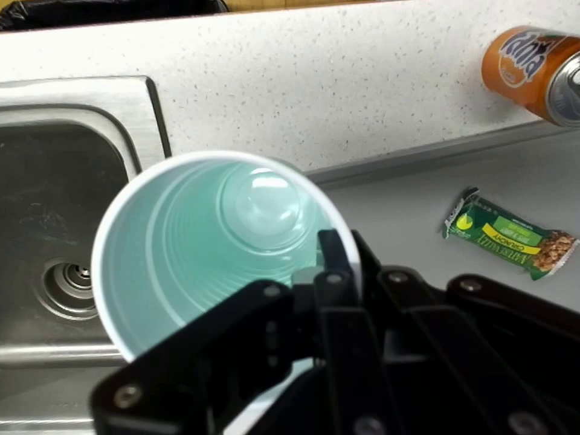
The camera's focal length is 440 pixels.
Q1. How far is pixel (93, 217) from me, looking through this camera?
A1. Its depth is about 55 cm.

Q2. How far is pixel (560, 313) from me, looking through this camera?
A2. Its depth is about 11 cm.

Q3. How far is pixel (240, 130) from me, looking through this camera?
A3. Its depth is about 41 cm.

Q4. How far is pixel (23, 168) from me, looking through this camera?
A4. Its depth is about 51 cm.

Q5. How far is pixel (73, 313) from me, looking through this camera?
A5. Its depth is about 64 cm.

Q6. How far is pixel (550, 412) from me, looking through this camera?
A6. Its depth is about 7 cm.

